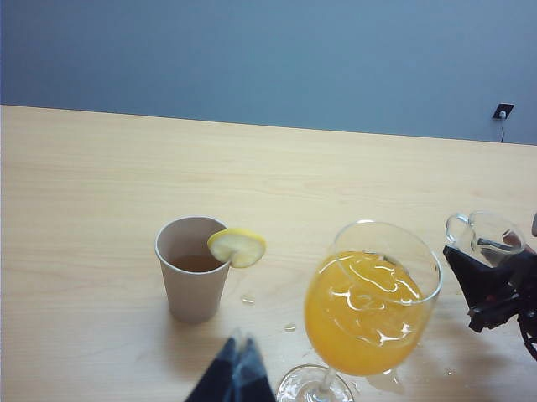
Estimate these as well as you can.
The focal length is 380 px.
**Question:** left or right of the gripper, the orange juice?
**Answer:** Right.

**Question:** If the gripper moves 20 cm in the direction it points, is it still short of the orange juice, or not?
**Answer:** No.

